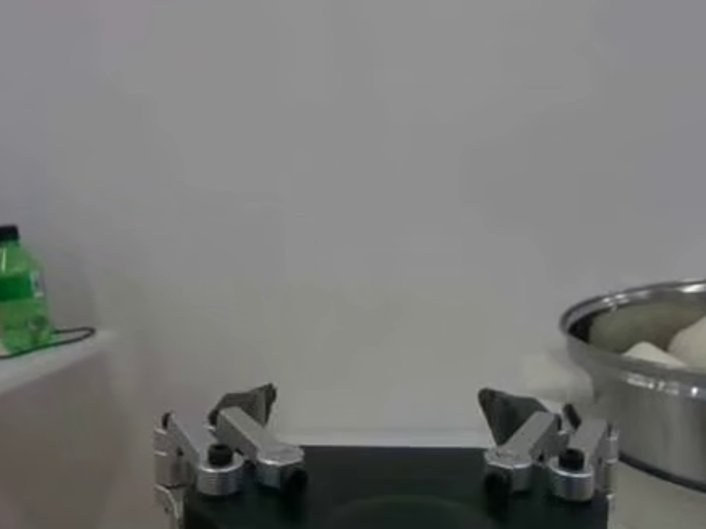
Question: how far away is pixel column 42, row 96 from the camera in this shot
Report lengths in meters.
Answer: It's about 0.869 m away.

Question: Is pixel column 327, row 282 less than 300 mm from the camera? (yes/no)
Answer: no

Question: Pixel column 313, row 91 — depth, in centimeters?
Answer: The camera is 75.6 cm from pixel column 313, row 91.

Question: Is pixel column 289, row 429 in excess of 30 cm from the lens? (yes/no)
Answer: yes

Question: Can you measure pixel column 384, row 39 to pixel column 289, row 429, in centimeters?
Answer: approx 59.8 cm

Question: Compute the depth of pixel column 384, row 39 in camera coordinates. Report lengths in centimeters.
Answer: I'd say 71.9 cm.

